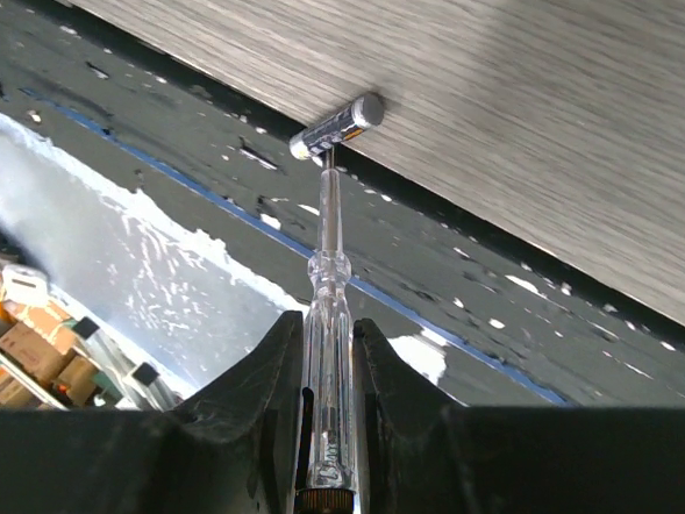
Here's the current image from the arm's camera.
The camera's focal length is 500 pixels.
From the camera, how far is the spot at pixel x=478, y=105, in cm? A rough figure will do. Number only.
14
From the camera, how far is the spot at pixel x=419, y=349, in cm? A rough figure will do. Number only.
24
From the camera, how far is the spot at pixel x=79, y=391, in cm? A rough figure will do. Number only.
359
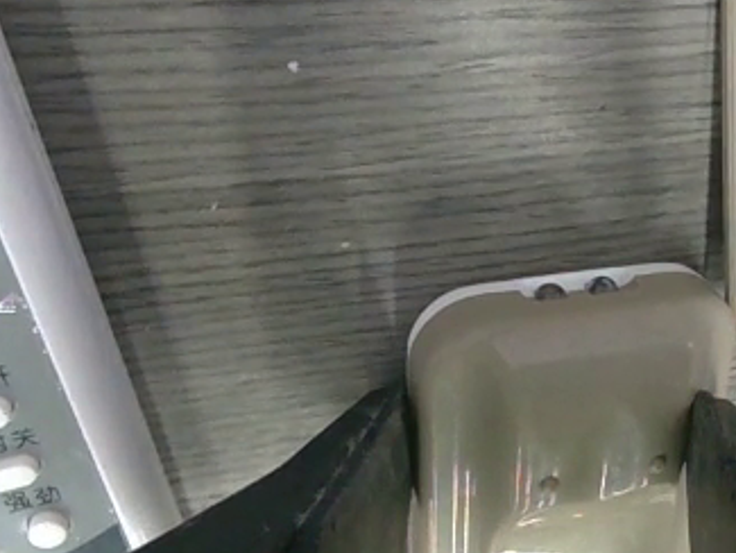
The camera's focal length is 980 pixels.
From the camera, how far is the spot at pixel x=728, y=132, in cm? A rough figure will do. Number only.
13
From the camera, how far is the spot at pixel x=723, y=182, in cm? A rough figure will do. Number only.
14
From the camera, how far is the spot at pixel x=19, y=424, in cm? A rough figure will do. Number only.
12
